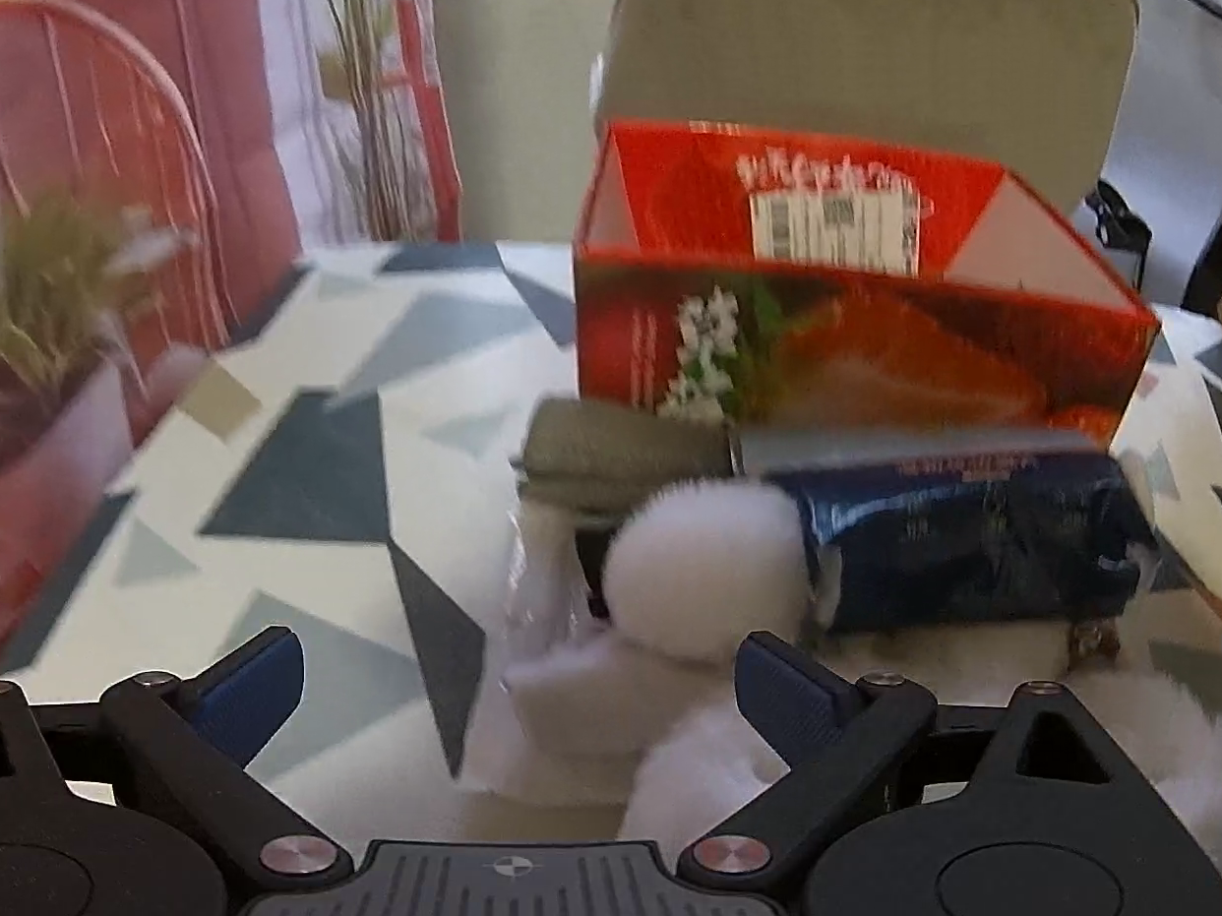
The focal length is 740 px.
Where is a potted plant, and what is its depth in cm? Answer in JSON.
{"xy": [6, 362], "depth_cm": 33.5}
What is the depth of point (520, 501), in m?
0.361
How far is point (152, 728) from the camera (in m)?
0.081
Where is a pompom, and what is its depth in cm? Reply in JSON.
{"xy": [705, 566], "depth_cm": 22.5}
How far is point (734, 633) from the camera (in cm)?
22.4
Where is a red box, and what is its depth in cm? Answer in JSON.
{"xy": [750, 273], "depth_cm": 30.2}
